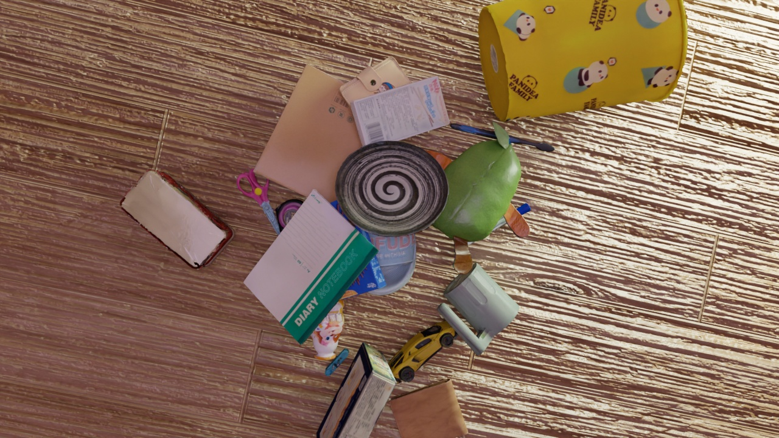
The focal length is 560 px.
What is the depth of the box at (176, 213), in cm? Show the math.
Edges: (136, 184), (218, 252)
True span parallel to the image plane ≈ 17.5 cm
Span in pixels = √((218 − 136)² + (252 − 184)²) = 107 px
Depth = focal length × true span / span in pixels = 560 × 17.5 / 107 = 91.6 cm
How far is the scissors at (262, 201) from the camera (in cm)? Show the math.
Edges: (236, 178), (280, 229)
True span parallel to the image plane ≈ 11.5 cm
Span in pixels = √((280 − 236)² + (229 − 178)²) = 67 px
Depth = focal length × true span / span in pixels = 560 × 11.5 / 67 = 96.1 cm
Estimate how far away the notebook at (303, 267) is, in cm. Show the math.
Edges: (347, 220), (271, 314)
True span parallel to the image plane ≈ 19.6 cm
Span in pixels = √((347 − 271)² + (314 − 220)²) = 121 px
Depth = focal length × true span / span in pixels = 560 × 19.6 / 121 = 90.7 cm
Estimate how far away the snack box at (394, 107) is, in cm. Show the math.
Edges: (356, 125), (443, 98)
True span parallel to the image plane ≈ 15.5 cm
Span in pixels = √((443 − 356)² + (125 − 98)²) = 91 px
Depth = focal length × true span / span in pixels = 560 × 15.5 / 91 = 95.4 cm
